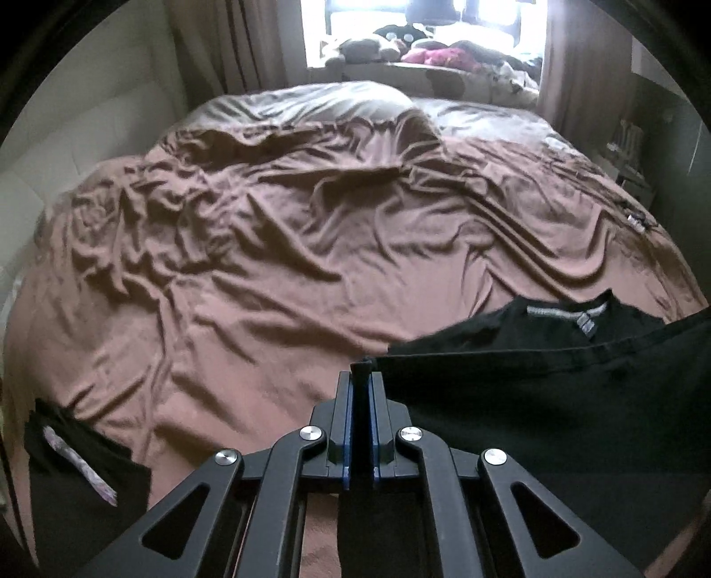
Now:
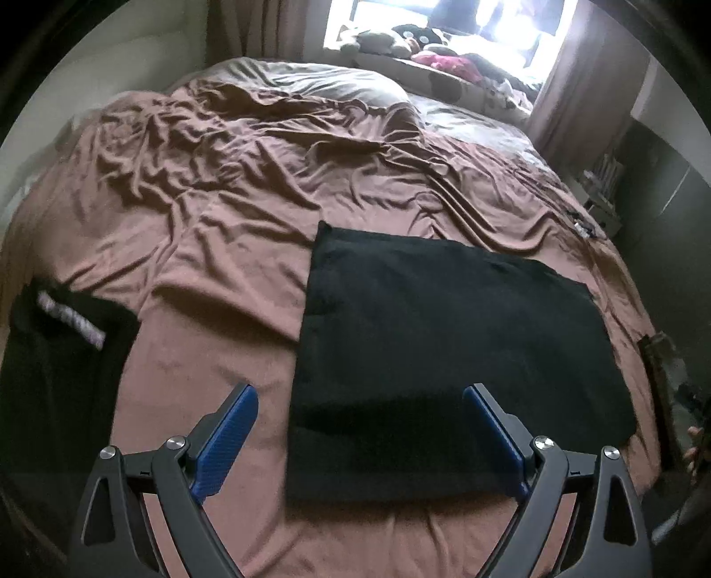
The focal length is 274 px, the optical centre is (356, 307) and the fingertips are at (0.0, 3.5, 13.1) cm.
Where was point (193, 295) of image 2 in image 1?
[195, 438]
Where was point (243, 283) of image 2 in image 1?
[255, 419]
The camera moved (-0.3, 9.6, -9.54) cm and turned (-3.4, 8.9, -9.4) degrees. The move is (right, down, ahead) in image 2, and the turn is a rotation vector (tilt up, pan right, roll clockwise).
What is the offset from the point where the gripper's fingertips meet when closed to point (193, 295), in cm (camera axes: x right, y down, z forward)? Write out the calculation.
In image 1: (195, 438)
Lens distortion: too large to triangulate
Estimated depth ≈ 27.0 cm
Right of the camera ≈ -18.3 cm
Down from the camera ≈ -1.4 cm
Offset = (right, down, depth) − fingertips = (-18.3, -1.4, 27.0) − (0.0, 3.5, 13.1) = (-18.3, -4.9, 13.9) cm
Would closing now pinch that exact spot? no
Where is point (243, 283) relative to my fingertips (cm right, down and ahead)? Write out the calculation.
In image 1: (255, 419)
Lens distortion: too large to triangulate
Estimated depth ≈ 29.6 cm
Right of the camera ≈ -13.0 cm
Down from the camera ≈ -2.8 cm
Offset = (right, down, depth) − fingertips = (-13.0, -2.8, 29.6) − (0.0, 3.5, 13.1) = (-13.0, -6.3, 16.5) cm
Would closing now pinch that exact spot? no
